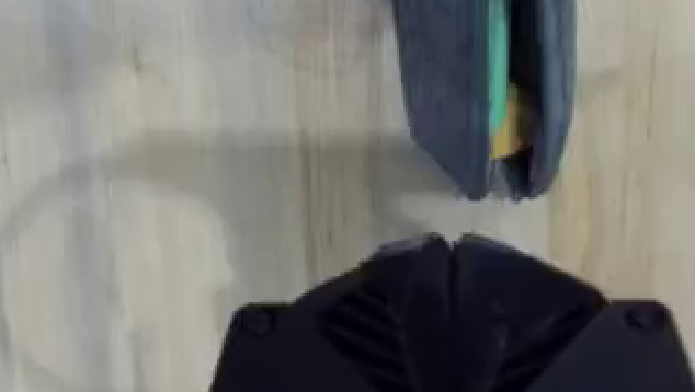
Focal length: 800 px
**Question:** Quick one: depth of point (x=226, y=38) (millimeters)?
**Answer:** 407

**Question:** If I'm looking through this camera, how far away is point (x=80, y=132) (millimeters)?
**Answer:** 405

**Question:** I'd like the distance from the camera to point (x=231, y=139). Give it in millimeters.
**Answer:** 415

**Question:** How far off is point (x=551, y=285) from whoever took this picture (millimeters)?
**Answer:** 170

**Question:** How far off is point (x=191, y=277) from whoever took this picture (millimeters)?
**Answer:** 422

